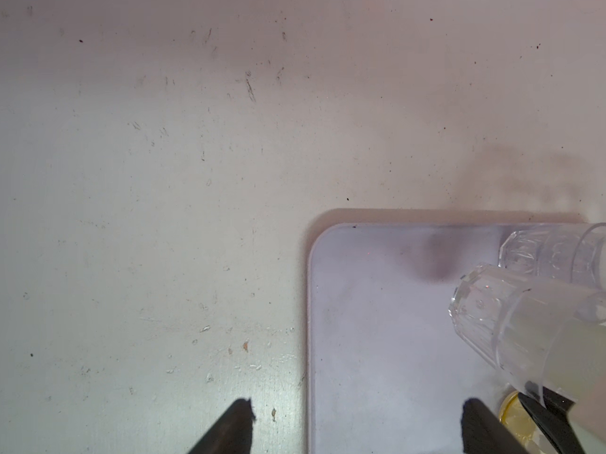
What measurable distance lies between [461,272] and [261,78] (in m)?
0.26

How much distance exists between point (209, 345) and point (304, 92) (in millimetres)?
211

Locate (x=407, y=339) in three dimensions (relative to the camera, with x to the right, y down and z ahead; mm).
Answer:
(105, 105, 297)

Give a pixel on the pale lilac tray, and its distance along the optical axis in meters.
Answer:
(381, 354), 0.293 meters

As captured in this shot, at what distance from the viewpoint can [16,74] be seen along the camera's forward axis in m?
0.24

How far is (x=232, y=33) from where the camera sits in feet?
0.88

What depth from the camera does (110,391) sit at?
25.4cm

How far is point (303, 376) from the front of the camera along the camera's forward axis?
0.28m

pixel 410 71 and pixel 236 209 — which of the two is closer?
pixel 236 209

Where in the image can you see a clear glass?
[513,324]

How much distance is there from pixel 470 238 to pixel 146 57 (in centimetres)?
31.9

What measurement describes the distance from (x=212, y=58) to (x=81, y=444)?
0.28 m

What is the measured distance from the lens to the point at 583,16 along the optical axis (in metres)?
0.34

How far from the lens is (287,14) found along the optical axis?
0.28 metres

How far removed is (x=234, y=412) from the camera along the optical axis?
0.09 metres

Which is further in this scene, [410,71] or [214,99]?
[410,71]

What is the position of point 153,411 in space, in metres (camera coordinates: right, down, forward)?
(-0.111, 0.133, 0.259)

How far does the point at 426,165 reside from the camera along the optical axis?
0.30 m

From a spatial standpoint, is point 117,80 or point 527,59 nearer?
point 117,80
